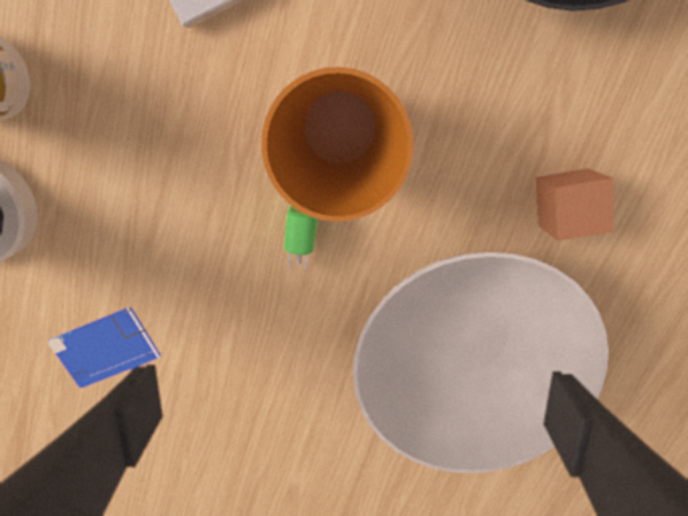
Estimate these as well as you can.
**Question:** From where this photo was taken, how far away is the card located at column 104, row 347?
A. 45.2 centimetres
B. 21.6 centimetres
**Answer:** A.

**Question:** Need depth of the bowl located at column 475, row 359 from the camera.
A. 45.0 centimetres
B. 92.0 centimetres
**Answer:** A.

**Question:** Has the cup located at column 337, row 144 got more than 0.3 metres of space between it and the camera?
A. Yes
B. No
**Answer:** A.

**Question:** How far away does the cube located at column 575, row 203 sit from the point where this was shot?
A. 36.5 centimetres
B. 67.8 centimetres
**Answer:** A.

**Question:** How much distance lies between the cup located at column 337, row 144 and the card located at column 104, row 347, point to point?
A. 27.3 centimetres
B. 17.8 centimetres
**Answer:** A.

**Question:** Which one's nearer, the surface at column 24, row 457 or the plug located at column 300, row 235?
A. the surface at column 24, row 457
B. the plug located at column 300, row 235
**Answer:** B.

